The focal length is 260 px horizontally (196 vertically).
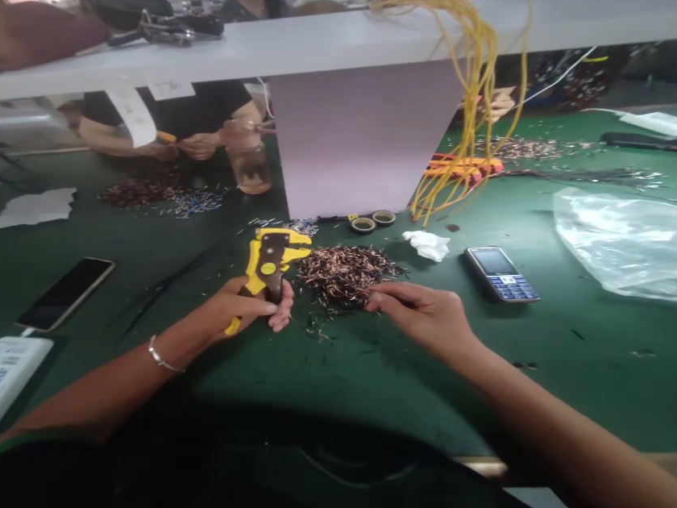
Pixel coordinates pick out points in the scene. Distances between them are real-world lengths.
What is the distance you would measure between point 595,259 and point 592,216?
0.125 meters

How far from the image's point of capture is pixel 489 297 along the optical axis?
444 millimetres

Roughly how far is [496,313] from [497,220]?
253 mm

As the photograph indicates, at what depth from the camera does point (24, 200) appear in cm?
51.0

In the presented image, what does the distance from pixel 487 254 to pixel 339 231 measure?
0.817 feet

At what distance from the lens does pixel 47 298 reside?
1.194ft

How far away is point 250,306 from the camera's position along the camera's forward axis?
27.1 cm

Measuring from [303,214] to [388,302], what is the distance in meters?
0.310

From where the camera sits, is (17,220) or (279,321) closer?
(279,321)

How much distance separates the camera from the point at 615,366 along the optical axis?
1.302ft

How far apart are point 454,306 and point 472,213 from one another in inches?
15.06

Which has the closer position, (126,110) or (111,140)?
(126,110)

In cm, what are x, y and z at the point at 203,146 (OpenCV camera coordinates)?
(-34.2, -36.5, 58.4)

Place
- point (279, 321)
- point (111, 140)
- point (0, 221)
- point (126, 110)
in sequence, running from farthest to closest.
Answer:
point (111, 140) → point (0, 221) → point (279, 321) → point (126, 110)

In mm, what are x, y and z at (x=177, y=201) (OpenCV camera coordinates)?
(-383, -167, 542)

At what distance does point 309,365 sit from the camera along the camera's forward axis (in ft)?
1.145

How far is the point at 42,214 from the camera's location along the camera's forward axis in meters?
0.482

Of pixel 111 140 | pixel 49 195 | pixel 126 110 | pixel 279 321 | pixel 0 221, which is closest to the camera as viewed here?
pixel 126 110

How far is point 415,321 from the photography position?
0.889 ft

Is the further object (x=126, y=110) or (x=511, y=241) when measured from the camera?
(x=511, y=241)

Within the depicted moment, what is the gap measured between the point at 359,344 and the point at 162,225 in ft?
1.608

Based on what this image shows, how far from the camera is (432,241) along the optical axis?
1.596 ft

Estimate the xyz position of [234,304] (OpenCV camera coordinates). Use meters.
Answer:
(-0.114, 0.072, 0.263)
